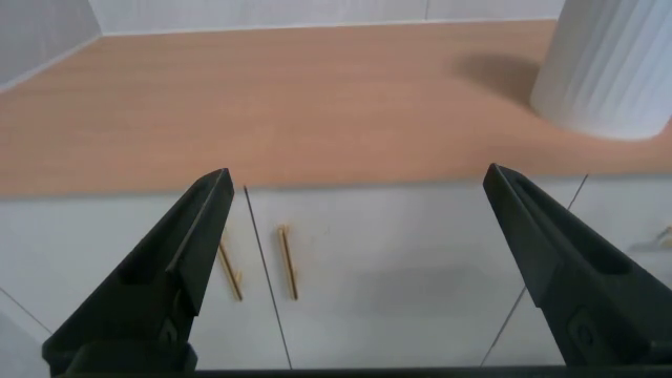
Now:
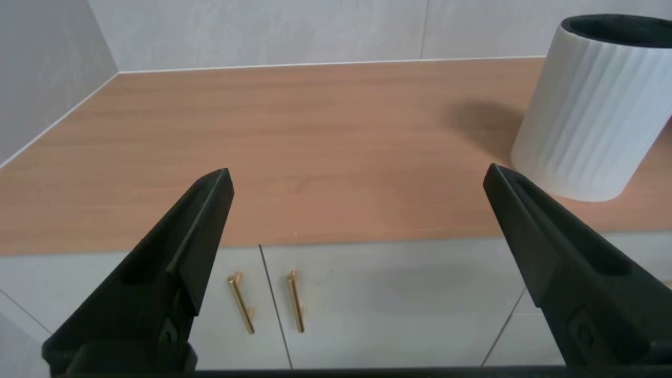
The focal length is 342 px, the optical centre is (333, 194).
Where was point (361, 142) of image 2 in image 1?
[362, 89]
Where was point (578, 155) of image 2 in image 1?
[612, 83]
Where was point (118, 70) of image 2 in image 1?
[101, 31]
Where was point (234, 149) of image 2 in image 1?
[221, 97]
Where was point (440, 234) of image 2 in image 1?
[453, 174]
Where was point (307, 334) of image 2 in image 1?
[300, 302]
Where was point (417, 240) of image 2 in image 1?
[426, 183]
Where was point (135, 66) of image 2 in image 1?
[121, 28]
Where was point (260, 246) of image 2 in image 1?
[246, 190]
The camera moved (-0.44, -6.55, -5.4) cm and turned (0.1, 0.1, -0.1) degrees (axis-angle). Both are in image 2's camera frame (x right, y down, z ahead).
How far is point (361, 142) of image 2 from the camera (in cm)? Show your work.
In image 1: (362, 89)
Lens distortion: small
With the camera's turn undone = (362, 89) rotated by (-0.1, -0.1, 0.1) degrees = (362, 90)
Shift in y = 90 - 142 = -52 px
Pixels from centre = 90 - 194 = -104 px
Depth = (focal length · move down - pixels from centre · move ahead) / shift = (342 · (-6.55) - (-104) · (-5.4)) / (-52) = (-2240.1 - 561.6) / (-52) = -2801.7 / (-52) = 53.9 cm
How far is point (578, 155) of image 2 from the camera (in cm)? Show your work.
In image 1: (612, 83)
Lens distortion: too large to triangulate
Depth by eye ≈ 38.9 cm
